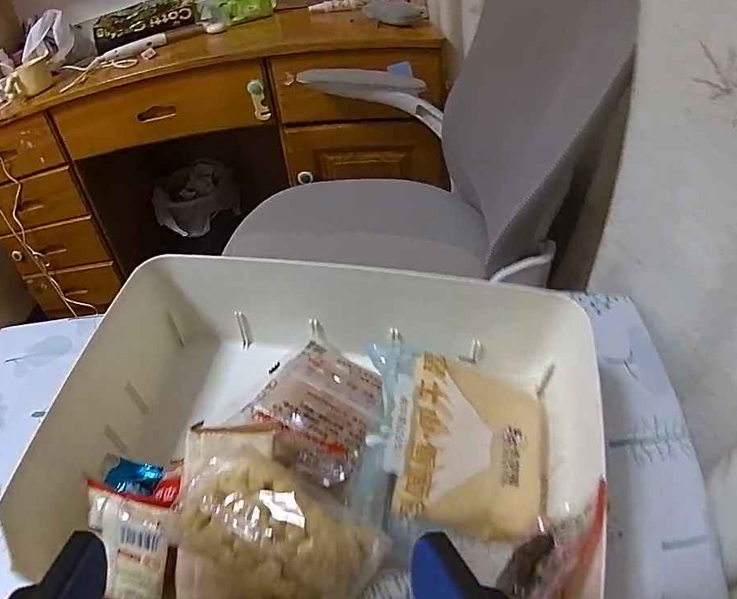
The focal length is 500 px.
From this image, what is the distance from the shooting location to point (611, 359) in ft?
1.257

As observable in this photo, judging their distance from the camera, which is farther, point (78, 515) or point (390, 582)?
point (78, 515)

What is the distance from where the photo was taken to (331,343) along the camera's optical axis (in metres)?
0.374

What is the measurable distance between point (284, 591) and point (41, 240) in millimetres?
1255

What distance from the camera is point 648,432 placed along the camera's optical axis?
33.3 centimetres

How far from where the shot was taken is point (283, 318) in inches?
14.40

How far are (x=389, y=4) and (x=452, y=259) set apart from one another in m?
0.727

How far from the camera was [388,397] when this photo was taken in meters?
0.290

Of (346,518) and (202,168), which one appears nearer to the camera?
(346,518)

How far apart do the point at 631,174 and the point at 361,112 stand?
0.680 m

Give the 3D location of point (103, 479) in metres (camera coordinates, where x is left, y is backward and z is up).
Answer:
(0.178, -0.286, -0.119)

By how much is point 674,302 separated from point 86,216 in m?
1.197

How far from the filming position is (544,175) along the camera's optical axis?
0.459 metres

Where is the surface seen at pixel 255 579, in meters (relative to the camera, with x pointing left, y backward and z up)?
(0.048, -0.196, -0.127)

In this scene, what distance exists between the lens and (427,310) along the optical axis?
33.5 centimetres

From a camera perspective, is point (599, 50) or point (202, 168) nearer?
point (599, 50)

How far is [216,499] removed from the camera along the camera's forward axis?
223 millimetres

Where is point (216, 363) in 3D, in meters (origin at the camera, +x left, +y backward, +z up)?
(0.120, -0.378, -0.050)

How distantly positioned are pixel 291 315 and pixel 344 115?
720mm

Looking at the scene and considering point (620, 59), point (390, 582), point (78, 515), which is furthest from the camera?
point (620, 59)

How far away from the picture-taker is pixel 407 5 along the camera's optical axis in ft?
3.182

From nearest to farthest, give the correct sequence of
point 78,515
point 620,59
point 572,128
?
1. point 78,515
2. point 620,59
3. point 572,128

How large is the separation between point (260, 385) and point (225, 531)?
0.159 meters
